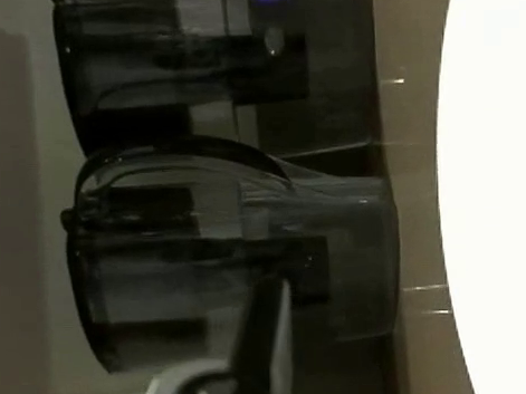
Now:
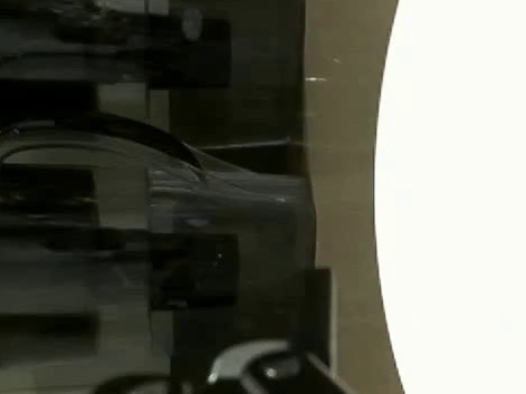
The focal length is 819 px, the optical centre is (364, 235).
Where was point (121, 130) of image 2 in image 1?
[212, 149]
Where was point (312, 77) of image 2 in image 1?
[384, 80]
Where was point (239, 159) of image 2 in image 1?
[324, 162]
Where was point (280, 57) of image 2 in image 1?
[355, 64]
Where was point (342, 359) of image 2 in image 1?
[430, 348]
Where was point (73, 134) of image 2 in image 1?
[170, 156]
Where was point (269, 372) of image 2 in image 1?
on the gripper
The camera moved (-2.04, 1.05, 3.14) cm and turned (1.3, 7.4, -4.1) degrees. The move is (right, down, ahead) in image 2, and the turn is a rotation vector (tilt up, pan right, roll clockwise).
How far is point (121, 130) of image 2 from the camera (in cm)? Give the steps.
Match in image 1: (212, 149)
Lens distortion: small
Corrected for the turn = (212, 149) rotated by (-1.3, -7.4, 4.1) degrees = (106, 150)
Shift in y = 150 − 130 = 20 px
Pixels from centre = 150 − 235 = -85 px
Depth = (focal length × move down − pixels from centre × move ahead) / shift = (819 × 1.05 − (-85) × 3.14) / 20 = (859.95 − (-266.9)) / 20 = 1126.85 / 20 = 56.3 cm
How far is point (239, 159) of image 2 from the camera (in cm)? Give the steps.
Match in image 1: (324, 162)
Lens distortion: small
Corrected for the turn = (324, 162) rotated by (-1.3, -7.4, 4.1) degrees = (222, 173)
Shift in x = 222 − 239 = -17 px
Pixels from centre = 222 − 364 = -142 px
Depth = (focal length × move right − pixels from centre × move ahead) / shift = (819 × (-2.04) − (-142) × 3.14) / (-17) = (-1670.76 − (-445.88)) / (-17) = -1224.88 / (-17) = 72.1 cm
